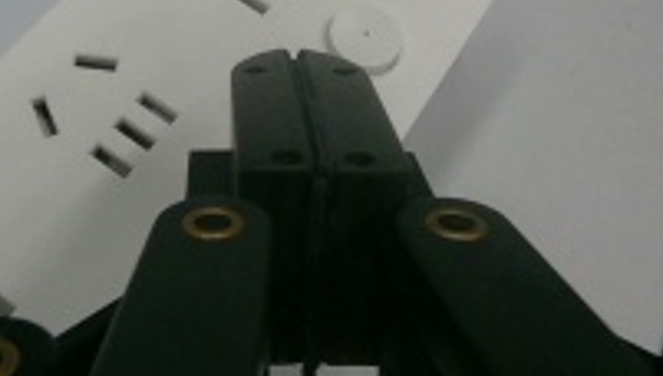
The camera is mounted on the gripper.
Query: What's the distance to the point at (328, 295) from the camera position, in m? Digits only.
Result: 0.089
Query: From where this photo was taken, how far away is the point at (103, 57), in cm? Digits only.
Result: 12.7
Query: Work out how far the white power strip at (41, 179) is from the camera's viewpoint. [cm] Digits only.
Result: 11.6
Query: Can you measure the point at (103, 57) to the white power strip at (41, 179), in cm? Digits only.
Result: 2.6
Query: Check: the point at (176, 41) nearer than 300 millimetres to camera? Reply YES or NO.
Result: YES.
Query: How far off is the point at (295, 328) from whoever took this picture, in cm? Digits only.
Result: 9.0
